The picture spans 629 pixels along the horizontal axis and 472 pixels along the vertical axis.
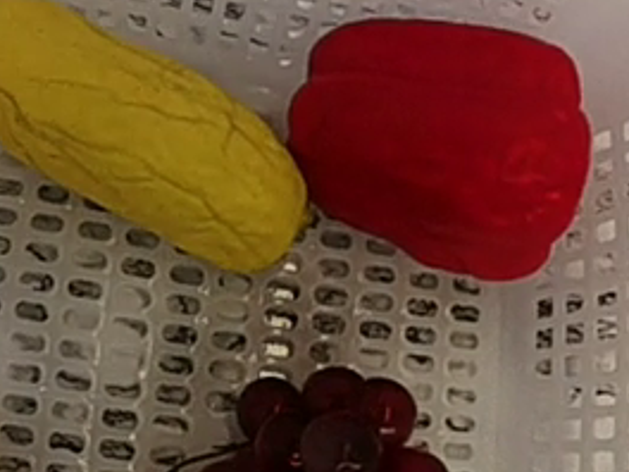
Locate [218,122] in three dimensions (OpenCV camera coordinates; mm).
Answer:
(-27, -31, 225)

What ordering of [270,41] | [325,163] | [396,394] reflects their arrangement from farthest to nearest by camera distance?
[270,41] → [325,163] → [396,394]

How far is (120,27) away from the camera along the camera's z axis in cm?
25.1

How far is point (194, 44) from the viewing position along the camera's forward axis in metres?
0.258

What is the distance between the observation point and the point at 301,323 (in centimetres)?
26.1

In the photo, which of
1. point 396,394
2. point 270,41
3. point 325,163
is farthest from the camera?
point 270,41

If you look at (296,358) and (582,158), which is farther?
(296,358)

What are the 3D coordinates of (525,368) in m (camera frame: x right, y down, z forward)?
(0.071, 0.045, 0.264)

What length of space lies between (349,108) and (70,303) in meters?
0.106

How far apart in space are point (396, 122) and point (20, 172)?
124 mm

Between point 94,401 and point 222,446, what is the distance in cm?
4.2

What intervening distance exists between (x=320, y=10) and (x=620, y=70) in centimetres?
9.7

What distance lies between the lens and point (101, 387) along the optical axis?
24.3cm

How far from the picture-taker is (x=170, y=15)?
0.809 feet

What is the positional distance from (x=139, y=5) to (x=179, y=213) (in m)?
0.070

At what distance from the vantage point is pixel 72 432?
0.237 meters

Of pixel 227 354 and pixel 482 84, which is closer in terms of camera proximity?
pixel 482 84

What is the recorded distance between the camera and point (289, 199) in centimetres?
23.2

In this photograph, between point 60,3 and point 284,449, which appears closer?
point 284,449

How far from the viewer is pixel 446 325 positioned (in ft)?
0.890

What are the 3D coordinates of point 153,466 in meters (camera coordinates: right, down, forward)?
(-0.051, 0.070, 0.239)

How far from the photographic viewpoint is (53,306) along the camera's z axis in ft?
0.805
